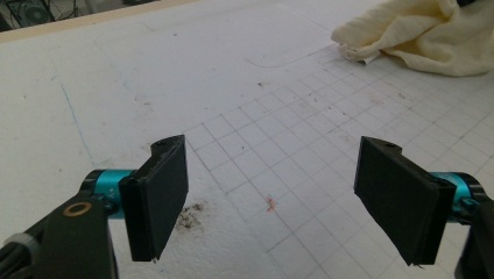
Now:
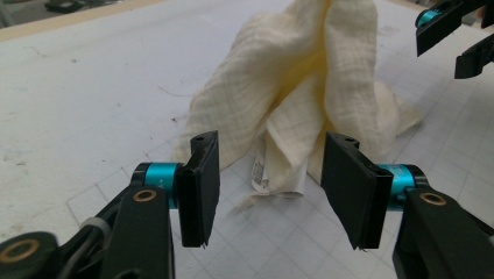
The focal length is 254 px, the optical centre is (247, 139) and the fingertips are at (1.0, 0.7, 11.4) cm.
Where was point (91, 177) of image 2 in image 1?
[198, 118]
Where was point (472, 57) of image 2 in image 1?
out of view
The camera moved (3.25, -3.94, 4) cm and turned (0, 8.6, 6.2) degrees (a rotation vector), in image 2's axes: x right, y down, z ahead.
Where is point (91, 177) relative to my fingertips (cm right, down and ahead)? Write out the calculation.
Match in image 1: (198, 118)
Lens distortion: small
Corrected for the turn = (198, 118) rotated by (0, -8.6, -6.2) degrees = (155, 125)
Parallax in x = 155 − 91 = 64 px
Pixels from centre = 155 − 247 = -92 px
Depth = (focal length × move right − pixels from centre × move ahead) ÷ parallax = (254 × 3.25 − (-92) × 4) ÷ 64 = (825.5 − (-368)) ÷ 64 = 1193.5 ÷ 64 = 18.6 cm
Right of the camera = (x − centre x) × depth ÷ focal length = (91 − 247) × 18.6 ÷ 254 = -11.4 cm
Down from the camera = (y − centre y) × depth ÷ focal length = (177 − 139) × 18.6 ÷ 254 = 2.8 cm
From the fingertips = (right, down, depth) − fingertips = (-11.4, 2.8, 18.6) − (1.0, 0.7, 11.4) = (-12.4, 2.1, 7.2) cm
Between the fingers? no
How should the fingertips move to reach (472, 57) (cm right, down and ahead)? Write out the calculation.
Match in image 1: out of view, so can't triangulate
Estimated depth ≈ 17.2 cm
Right of the camera ≈ 15.4 cm
Down from the camera ≈ -5.6 cm
From the fingertips = (right, down, depth) − fingertips = (15.4, -5.6, 17.2) − (1.0, 0.7, 11.4) = (14.4, -6.3, 5.8) cm
Between the fingers? no
